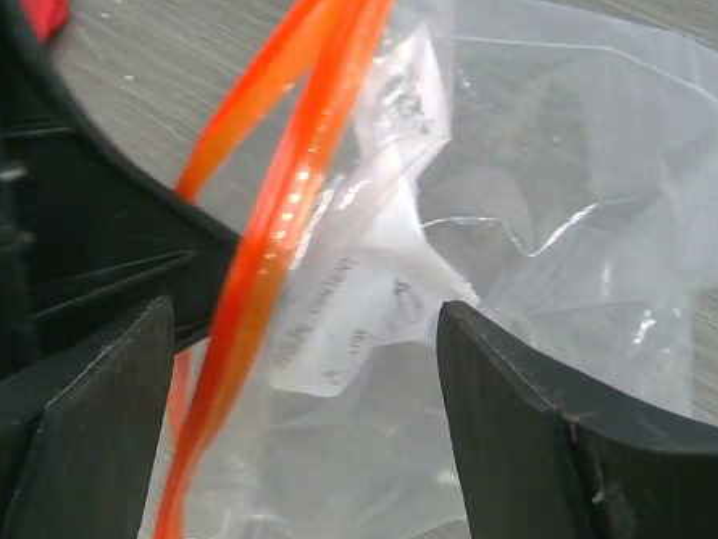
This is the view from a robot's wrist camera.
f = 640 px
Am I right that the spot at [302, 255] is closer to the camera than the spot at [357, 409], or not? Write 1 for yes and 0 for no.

1

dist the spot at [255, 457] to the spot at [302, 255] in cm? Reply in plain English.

The vector from the spot at [255, 457] to the spot at [302, 255] has a length of 20.6cm.

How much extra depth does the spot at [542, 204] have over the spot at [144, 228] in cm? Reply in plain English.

The camera's distance to the spot at [542, 204] is greater than its distance to the spot at [144, 228] by 20.6cm.

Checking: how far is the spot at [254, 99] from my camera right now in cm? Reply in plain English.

The depth at the spot at [254, 99] is 15.3cm.

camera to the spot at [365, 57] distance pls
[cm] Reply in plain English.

The camera is separated from the spot at [365, 57] by 14.2cm.

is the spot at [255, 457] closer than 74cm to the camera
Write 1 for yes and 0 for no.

1

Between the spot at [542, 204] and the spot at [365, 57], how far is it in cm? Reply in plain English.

The vector from the spot at [365, 57] to the spot at [542, 204] has a length of 24.3cm.

